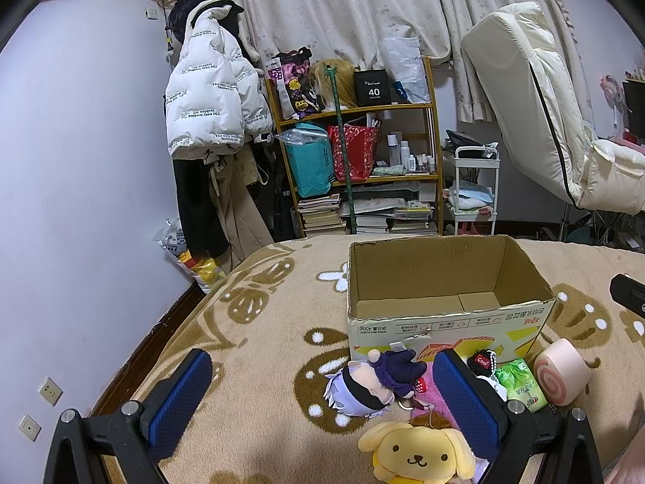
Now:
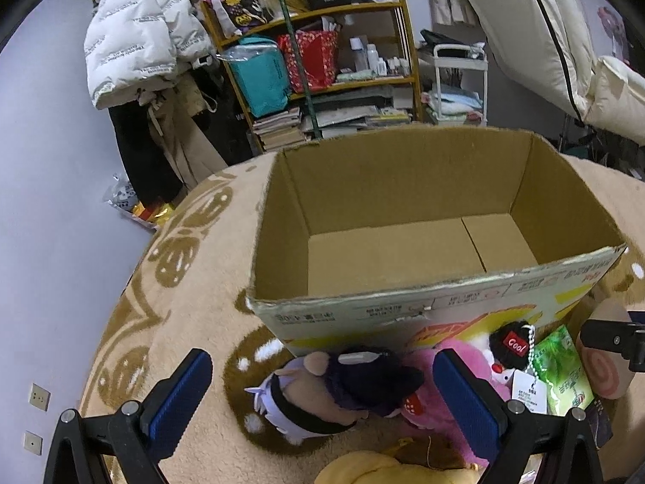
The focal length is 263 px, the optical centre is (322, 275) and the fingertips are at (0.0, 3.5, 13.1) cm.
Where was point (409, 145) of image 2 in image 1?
[427, 247]
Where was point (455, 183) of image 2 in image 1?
[454, 271]
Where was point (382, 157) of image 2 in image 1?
[410, 255]
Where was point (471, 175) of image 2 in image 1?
[464, 266]
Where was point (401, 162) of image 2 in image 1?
[421, 258]
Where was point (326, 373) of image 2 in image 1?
[377, 362]
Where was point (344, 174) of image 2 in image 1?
[386, 263]
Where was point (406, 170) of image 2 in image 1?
[424, 263]
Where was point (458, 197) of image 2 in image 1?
[456, 281]
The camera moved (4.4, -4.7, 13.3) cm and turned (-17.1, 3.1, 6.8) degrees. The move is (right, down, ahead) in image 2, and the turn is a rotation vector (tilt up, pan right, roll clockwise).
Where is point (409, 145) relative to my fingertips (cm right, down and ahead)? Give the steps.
In image 1: (427, 247)
Lens distortion: too large to triangulate
Estimated depth ≈ 19.1 cm
Right of the camera ≈ 7.2 cm
Down from the camera ≈ -10.7 cm
Offset = (right, down, depth) − fingertips = (7.2, -10.7, 19.1) − (0.0, 3.5, 13.1) = (7.2, -14.2, 6.0) cm
Is that point where the fingertips would close? no
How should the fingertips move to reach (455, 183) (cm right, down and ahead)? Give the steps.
In image 1: (454, 271)
Lens distortion: large, but it has little effect on this depth
With the camera's turn undone = (454, 271) rotated by (17.1, -3.1, -6.8) degrees = (438, 175)
Disparity in x = 438 − 455 = -17 px
Pixels from centre = 438 − 322 = 116 px
Depth = (focal length × move right − pixels from centre × move ahead) ÷ disparity = (263 × 4.4 − 116 × 13.3) ÷ (-17) = (1157.2 − 1542.8) ÷ (-17) = -385.6 ÷ (-17) = 22.7 cm
Right of the camera ≈ 13.3 cm
Down from the camera ≈ -9.1 cm
Offset = (right, down, depth) − fingertips = (13.3, -9.1, 22.7) − (0.0, 3.5, 13.1) = (13.3, -12.6, 9.6) cm
Is that point where the fingertips would close? no
